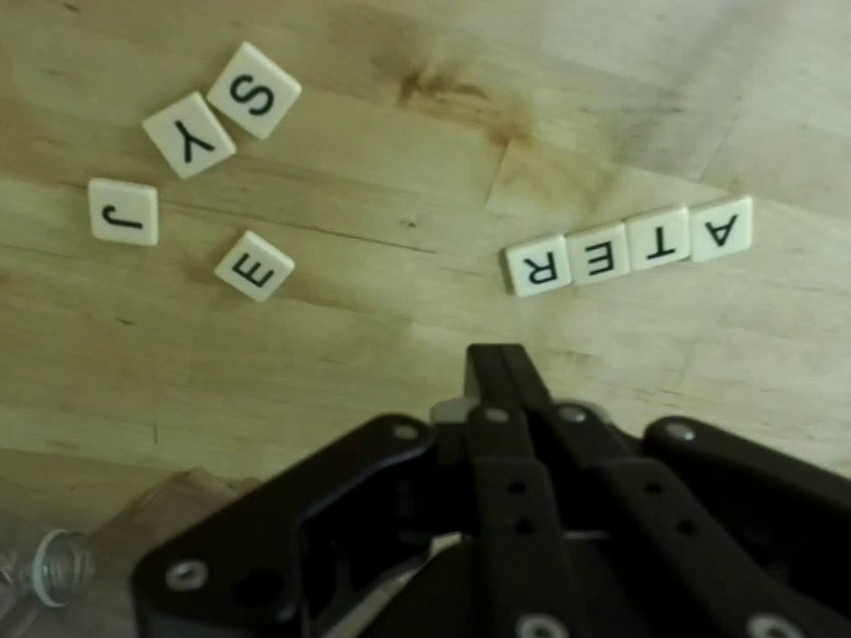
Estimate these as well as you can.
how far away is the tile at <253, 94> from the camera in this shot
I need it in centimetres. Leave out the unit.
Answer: 17.3
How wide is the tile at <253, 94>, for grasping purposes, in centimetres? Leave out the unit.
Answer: 1.9
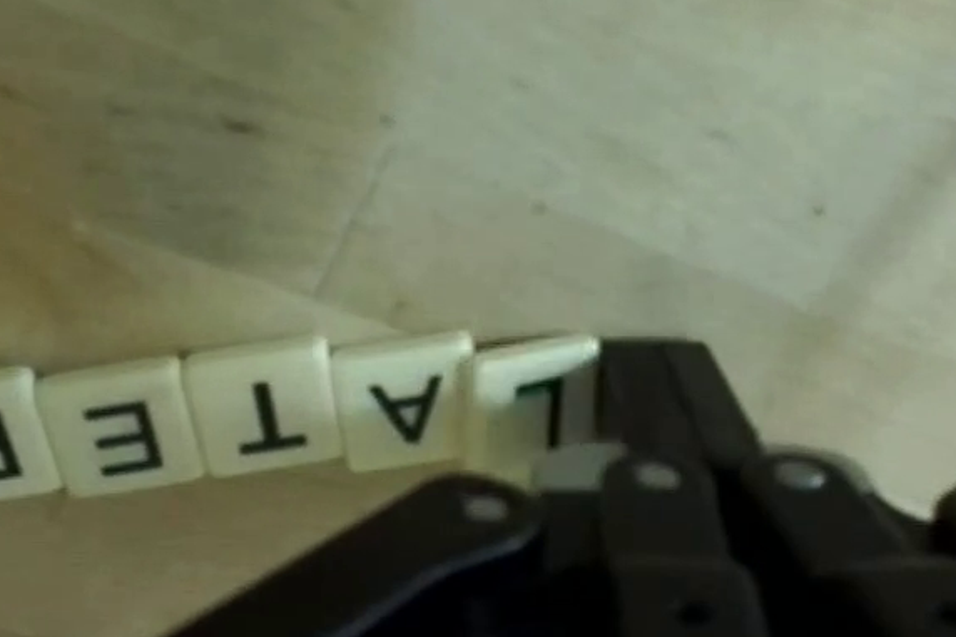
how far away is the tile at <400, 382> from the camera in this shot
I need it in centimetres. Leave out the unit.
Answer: 16.4
